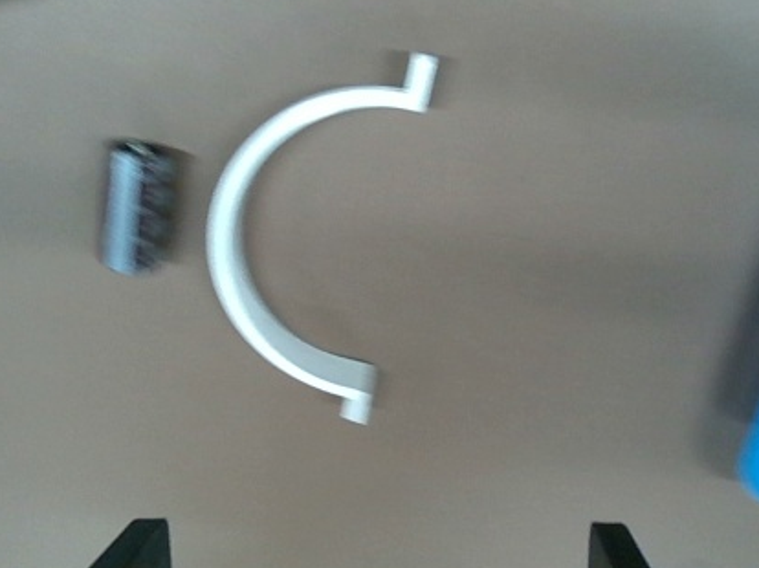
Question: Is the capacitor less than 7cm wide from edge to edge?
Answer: Yes

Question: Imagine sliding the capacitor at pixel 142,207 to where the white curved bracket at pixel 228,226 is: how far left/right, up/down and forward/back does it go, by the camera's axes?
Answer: Right: 3.9cm, down: 0.8cm, forward: 1.2cm

